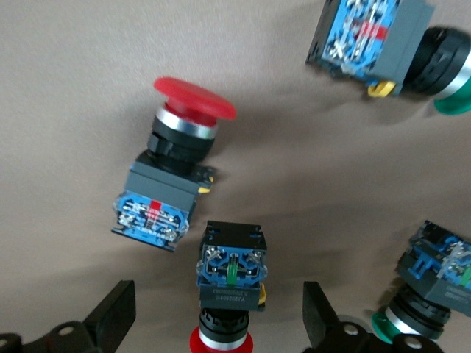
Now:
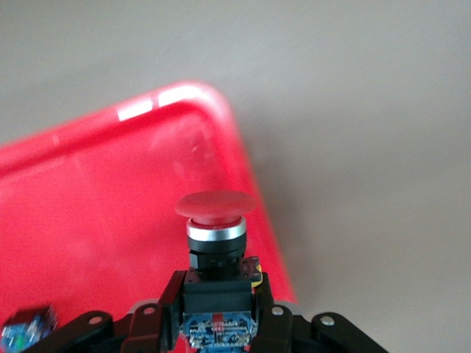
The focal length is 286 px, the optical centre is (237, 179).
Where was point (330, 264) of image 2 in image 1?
out of view
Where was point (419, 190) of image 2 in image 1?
[124, 249]
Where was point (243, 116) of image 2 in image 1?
out of view
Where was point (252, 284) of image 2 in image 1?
on the gripper
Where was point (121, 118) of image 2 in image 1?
out of view
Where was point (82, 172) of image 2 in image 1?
out of view
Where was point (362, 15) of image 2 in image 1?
out of view
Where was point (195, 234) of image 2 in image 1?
moved
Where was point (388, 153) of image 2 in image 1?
[60, 181]
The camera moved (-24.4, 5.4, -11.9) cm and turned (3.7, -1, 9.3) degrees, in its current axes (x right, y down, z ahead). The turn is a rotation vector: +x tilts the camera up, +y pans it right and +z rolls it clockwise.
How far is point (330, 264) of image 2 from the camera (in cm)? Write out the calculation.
Match in image 1: out of view, so can't triangulate
Depth by eye: about 30.3 cm
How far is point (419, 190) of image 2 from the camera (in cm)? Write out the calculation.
Match in image 1: (124, 249)
Lens distortion: small
With the camera's turn undone = (124, 249) rotated by (-3.7, 1, -9.3) degrees = (142, 286)
Parallax in x = 142 - 419 = -277 px
Pixels from centre = 142 - 237 = -95 px
Depth = (focal length * move right - pixels from centre * move ahead) / parallax = (286 * (-24.4) - (-95) * (-11.9)) / (-277) = (-6978.4 - 1130.5) / (-277) = -8108.9 / (-277) = 29.3 cm
